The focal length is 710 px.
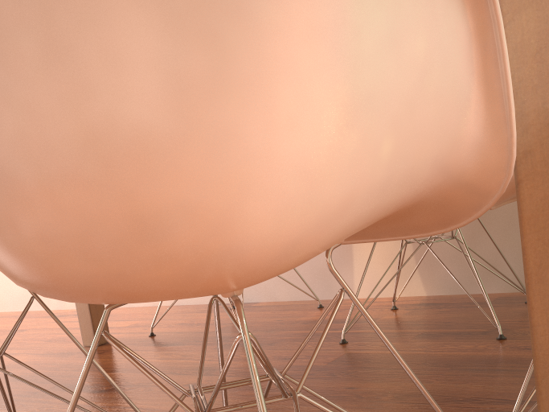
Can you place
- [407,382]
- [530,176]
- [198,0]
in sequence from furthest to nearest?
[407,382]
[530,176]
[198,0]

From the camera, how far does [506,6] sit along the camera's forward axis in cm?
83

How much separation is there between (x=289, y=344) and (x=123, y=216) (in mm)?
1751

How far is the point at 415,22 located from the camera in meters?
0.67

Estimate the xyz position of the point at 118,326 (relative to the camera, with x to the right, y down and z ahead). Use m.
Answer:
(-0.69, 0.53, 3.13)

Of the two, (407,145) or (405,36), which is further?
(407,145)

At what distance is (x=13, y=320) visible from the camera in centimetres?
385

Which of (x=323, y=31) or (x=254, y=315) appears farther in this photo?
(x=254, y=315)

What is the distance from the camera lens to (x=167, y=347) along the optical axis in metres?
2.51

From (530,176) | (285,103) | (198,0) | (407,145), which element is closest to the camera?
(198,0)

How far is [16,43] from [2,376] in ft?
7.01

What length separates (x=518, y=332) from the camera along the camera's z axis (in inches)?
77.6

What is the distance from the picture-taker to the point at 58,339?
119 inches

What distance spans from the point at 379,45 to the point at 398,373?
1.27 metres

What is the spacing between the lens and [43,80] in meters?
0.56

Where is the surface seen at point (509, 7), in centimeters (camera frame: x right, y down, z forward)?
(27, -22, 82)

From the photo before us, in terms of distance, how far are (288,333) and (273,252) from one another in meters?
1.86

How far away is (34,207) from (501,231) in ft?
7.30

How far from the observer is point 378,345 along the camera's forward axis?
2.06 metres

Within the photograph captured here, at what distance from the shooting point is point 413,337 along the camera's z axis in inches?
82.7

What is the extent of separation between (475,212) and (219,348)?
0.41m

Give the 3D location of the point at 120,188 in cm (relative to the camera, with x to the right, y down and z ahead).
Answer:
(-12, -1, 57)
